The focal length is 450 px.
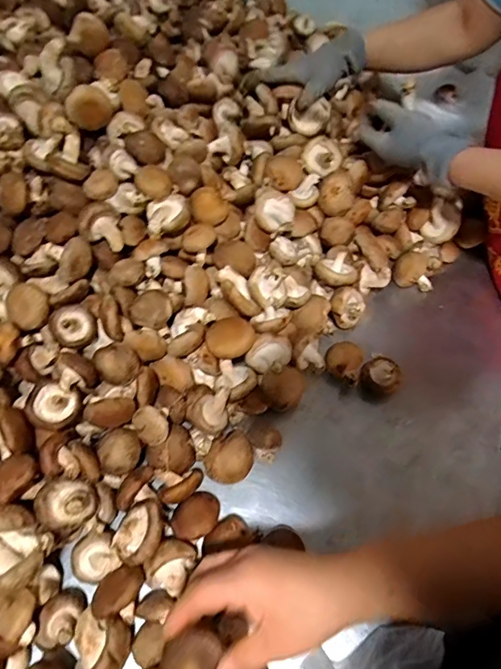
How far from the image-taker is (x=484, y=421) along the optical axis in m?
0.548

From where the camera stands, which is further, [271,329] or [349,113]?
[349,113]

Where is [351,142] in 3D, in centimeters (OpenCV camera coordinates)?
(15.9, -30.2, 70.9)

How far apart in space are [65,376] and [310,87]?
20.42 inches

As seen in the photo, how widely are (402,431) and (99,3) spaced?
72.6 cm

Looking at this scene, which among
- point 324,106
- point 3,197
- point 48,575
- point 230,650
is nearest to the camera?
point 230,650

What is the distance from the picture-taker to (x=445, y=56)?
74.4 centimetres

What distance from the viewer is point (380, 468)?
0.499 metres

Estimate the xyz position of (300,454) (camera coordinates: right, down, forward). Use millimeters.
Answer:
(56, 133, 499)

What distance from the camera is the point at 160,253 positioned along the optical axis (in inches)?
20.47

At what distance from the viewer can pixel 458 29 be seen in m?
0.682

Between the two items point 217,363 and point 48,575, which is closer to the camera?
point 48,575

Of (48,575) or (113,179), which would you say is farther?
(113,179)

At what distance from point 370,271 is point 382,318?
68 mm

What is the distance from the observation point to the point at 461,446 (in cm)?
52.7

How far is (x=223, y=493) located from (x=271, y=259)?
11.39 inches

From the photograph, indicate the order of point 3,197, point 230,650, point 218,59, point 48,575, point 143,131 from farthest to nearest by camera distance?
1. point 218,59
2. point 143,131
3. point 3,197
4. point 48,575
5. point 230,650

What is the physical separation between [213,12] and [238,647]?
3.116 feet

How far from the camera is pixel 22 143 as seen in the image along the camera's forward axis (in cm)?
51.9

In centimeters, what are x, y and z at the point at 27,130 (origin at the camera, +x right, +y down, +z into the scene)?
(-27.2, -24.8, 55.0)

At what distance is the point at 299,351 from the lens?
529mm

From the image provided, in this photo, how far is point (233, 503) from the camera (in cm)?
46.8

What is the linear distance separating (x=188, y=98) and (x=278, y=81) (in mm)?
135
